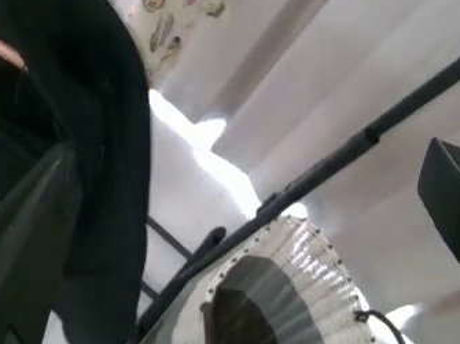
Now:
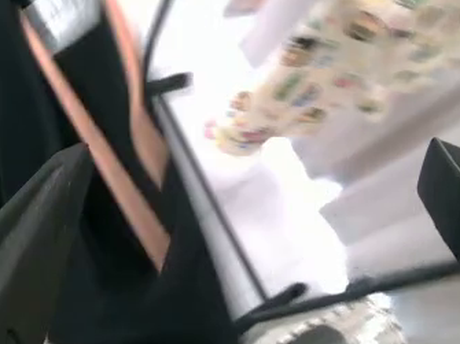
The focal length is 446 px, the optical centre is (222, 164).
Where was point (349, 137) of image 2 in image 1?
[217, 67]
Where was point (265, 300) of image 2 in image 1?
[189, 257]
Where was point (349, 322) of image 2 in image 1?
[272, 243]
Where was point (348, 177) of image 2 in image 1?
[231, 106]
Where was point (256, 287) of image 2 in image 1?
[178, 249]
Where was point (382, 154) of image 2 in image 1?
[253, 73]
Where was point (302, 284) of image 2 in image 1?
[220, 228]
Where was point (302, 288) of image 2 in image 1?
[222, 232]
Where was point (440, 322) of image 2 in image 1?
[353, 213]
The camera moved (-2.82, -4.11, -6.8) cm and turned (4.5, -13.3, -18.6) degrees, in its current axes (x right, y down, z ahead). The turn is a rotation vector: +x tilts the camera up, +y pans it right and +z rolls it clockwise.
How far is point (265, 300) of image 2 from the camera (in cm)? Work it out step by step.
Match in image 1: (189, 257)
Lens distortion: small
With the camera's turn undone = (189, 257) rotated by (-4.5, 13.3, 18.6) degrees = (257, 295)
Parallax in x = 257 − 265 = -8 px, too small to triangulate
Depth by eye ≈ 125.6 cm
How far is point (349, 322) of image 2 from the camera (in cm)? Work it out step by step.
Match in image 1: (272, 243)
Lens distortion: small
With the camera's turn undone = (272, 243) rotated by (-4.5, 13.3, 18.6) degrees = (345, 314)
Parallax in y = 314 − 322 = -8 px, too small to triangulate
Depth by eye ≈ 91.5 cm
